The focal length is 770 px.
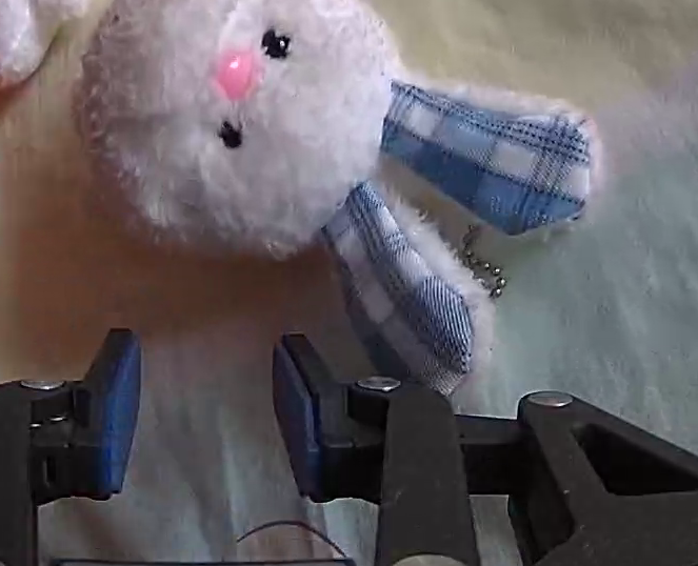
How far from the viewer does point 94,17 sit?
317 mm

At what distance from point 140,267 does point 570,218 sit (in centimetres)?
14.6

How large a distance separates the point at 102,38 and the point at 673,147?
0.424ft

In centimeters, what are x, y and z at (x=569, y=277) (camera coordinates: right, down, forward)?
(4.7, 0.0, 16.4)

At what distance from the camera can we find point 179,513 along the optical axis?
20.9 centimetres

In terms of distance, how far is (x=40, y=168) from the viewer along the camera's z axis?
306 millimetres

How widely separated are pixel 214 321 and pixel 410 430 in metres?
0.141

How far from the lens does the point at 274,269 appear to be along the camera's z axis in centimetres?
21.4

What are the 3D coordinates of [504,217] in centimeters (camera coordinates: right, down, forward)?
(3.3, -1.3, 16.1)

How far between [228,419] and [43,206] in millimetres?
140

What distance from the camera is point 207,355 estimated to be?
220 mm

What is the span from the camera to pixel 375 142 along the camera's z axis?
0.569 ft

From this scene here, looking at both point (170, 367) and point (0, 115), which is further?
point (0, 115)

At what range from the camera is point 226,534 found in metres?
0.198

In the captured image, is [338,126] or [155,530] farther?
[155,530]

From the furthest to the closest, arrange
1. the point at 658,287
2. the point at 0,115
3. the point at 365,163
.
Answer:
the point at 0,115 → the point at 365,163 → the point at 658,287

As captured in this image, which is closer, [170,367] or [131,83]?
[131,83]

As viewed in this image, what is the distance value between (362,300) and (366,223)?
0.65 inches

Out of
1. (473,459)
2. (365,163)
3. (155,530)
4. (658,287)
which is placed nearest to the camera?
(473,459)

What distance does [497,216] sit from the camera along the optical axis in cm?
16.2

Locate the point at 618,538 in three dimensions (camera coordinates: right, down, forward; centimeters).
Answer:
(2.5, 2.4, 6.7)

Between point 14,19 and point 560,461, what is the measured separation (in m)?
0.311

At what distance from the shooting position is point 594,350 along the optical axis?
0.157 m
